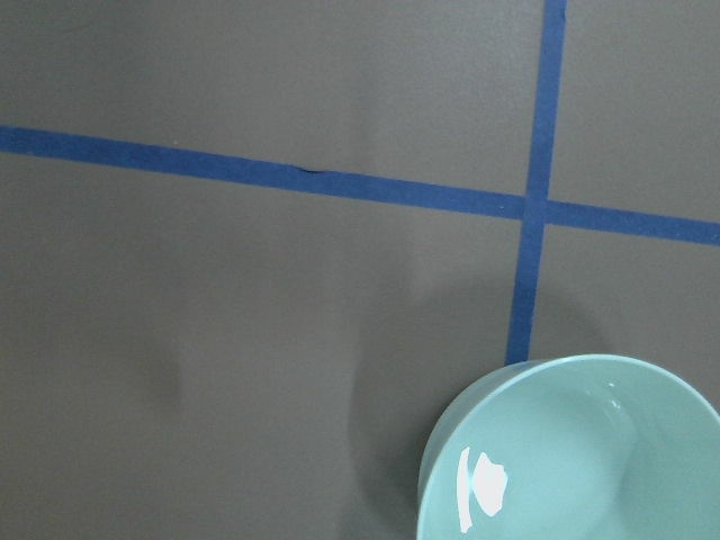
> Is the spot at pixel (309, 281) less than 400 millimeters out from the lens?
yes
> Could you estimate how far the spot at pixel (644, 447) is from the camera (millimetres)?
196 millimeters
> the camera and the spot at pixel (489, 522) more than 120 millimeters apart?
yes
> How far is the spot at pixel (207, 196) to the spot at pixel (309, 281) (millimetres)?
48 millimeters
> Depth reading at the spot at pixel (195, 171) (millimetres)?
189 millimeters
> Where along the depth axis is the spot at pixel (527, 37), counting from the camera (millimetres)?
201 millimeters
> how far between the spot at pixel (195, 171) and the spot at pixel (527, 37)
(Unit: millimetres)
135 millimeters
